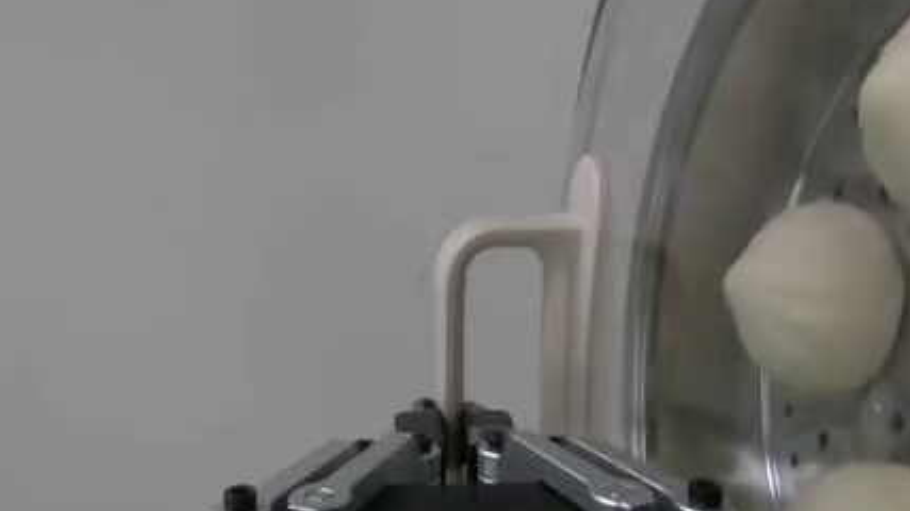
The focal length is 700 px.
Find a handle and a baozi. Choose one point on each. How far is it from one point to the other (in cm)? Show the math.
Handle: at (497, 290), depth ≈ 55.0 cm
Baozi: at (817, 290), depth ≈ 26.3 cm
Gap in the image plane ≈ 8.8 cm
Depth gap = 55.0 - 26.3 = 28.7 cm
Distance = √(gap in the image plane² + depth gap²) = √(8.8² + 28.7²) = 30.0 cm
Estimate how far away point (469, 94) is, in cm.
52.5
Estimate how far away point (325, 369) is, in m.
0.56
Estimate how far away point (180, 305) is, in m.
0.55
